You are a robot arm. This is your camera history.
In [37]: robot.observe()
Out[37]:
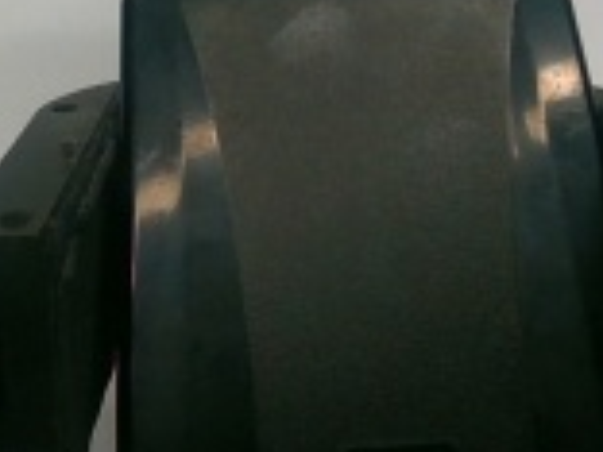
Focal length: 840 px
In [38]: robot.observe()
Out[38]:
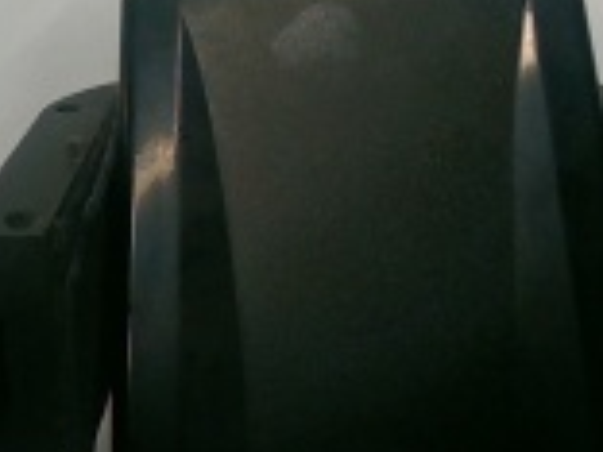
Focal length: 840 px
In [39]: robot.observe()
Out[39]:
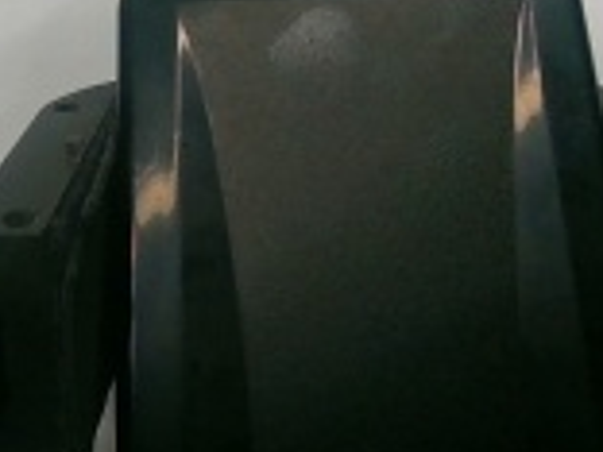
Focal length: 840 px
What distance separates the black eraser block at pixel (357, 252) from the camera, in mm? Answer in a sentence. It's roughly 78 millimeters from the lens.
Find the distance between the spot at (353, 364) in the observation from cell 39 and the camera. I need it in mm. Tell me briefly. About 77 millimeters from the camera.
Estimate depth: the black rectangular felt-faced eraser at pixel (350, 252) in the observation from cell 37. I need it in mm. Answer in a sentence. I'd say 77 millimeters.
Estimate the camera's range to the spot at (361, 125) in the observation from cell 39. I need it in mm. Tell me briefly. Depth: 80 millimeters.
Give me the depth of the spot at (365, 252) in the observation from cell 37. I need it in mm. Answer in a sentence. It's roughly 77 millimeters from the lens.
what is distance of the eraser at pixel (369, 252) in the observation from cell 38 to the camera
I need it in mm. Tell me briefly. Estimated at 79 millimeters.
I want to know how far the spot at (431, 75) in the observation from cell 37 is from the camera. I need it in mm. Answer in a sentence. It's 84 millimeters away.
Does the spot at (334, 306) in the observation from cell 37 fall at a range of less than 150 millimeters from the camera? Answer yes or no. Yes
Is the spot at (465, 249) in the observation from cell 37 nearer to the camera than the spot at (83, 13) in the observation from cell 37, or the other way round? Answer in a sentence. The spot at (465, 249) in the observation from cell 37 sits closer.
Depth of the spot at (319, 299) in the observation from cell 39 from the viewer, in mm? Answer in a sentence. Its depth is about 78 millimeters.
